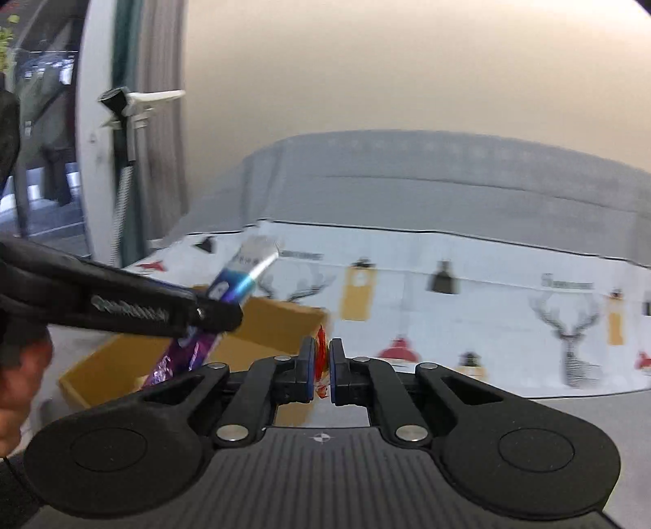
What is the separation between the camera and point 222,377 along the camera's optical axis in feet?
0.273

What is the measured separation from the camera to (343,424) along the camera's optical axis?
0.416 metres

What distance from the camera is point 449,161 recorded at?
607 millimetres

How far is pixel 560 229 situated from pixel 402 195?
0.369 m

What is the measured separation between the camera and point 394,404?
0.229ft

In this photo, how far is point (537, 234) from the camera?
52.9 centimetres

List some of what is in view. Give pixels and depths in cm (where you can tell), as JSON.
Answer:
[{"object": "box", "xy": [106, 366], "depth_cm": 36.1}, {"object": "sachet", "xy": [244, 277]}]

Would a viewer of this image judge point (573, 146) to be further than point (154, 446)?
Yes

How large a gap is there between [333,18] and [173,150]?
2.421 feet

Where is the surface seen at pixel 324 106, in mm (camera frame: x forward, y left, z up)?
(799, 3, 494)

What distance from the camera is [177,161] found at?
39.71 inches

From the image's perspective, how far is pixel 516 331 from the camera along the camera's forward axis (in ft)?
1.614

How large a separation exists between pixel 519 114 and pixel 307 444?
0.874m

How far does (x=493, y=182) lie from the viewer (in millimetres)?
570

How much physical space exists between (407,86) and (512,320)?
2.116 feet

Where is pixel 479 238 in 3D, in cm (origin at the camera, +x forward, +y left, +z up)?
(56.2, -31.3, 7.5)

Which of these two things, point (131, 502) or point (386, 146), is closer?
point (131, 502)

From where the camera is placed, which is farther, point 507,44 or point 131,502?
point 507,44
